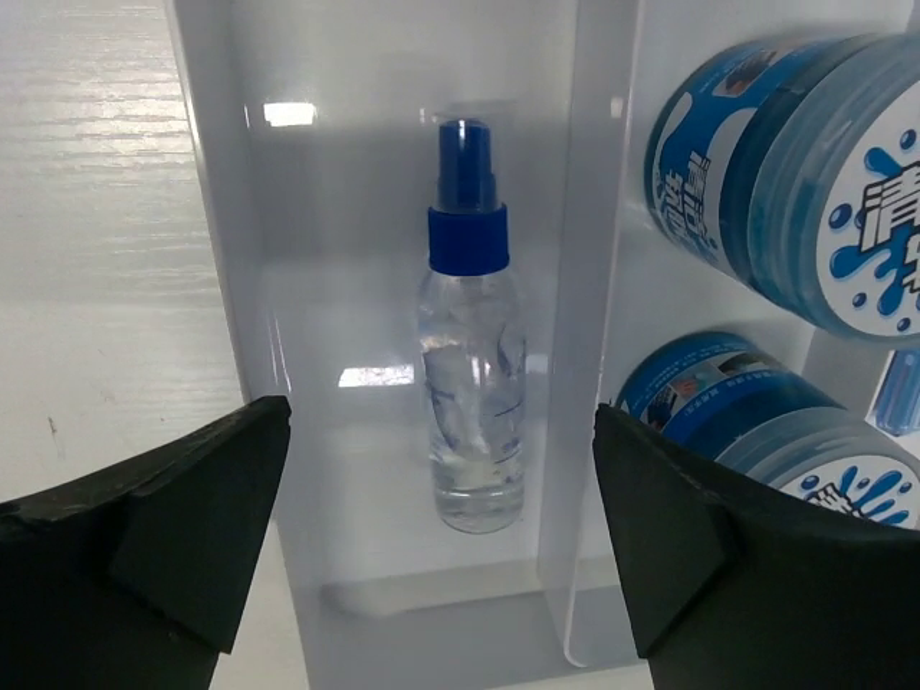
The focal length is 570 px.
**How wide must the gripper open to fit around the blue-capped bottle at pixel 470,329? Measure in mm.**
32 mm

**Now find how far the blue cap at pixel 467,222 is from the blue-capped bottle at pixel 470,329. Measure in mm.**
32 mm

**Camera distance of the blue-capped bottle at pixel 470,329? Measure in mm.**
169 mm

